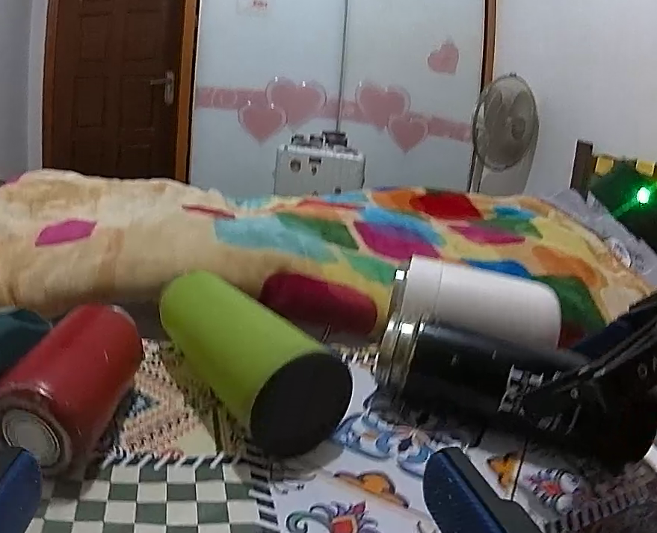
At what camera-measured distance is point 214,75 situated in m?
1.993

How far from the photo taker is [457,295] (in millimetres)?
343

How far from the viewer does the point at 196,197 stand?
107.8 centimetres

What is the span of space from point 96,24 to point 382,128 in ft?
5.838

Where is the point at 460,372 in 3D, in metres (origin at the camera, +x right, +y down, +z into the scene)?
(0.085, 0.064, 0.279)

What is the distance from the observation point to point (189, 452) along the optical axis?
9.11 inches

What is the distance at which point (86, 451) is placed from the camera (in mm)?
185

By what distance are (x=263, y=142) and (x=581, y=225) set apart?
1478 millimetres

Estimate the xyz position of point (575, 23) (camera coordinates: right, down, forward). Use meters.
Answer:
(1.116, -1.053, 1.568)

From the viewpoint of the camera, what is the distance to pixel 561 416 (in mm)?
259

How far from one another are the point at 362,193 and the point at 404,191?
0.117 meters

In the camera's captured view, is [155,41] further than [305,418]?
Yes

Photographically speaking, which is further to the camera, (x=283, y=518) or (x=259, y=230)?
(x=259, y=230)

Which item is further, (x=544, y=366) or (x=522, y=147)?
(x=522, y=147)

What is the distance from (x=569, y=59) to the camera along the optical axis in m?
1.655

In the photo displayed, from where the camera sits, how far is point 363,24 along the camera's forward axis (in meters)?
2.054

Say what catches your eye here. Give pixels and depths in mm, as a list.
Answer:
- black flask [480, 372]: 275 mm
- rolled colourful blanket [233, 242]: 610 mm
- green cup [247, 353]: 243 mm
- white cup [480, 293]: 343 mm
- red cup [65, 392]: 184 mm

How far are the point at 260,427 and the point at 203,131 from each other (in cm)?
205.3
